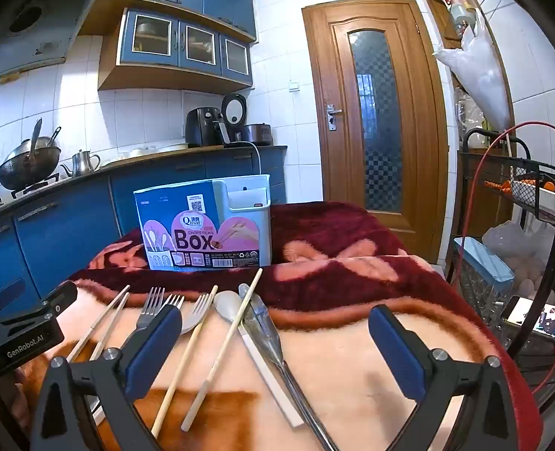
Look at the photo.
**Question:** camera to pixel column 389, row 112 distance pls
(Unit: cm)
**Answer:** Roughly 117.8 centimeters.

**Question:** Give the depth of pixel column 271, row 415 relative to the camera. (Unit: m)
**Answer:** Approximately 0.097 meters.

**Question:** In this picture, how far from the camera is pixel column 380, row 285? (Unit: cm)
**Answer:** Somewhere near 21.2 centimeters.

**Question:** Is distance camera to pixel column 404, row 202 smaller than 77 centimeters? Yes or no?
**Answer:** no

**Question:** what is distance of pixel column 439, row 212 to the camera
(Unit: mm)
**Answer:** Pixel column 439, row 212 sits about 1196 millimeters away.

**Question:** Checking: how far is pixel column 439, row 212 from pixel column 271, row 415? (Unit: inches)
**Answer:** I get 60.5 inches.

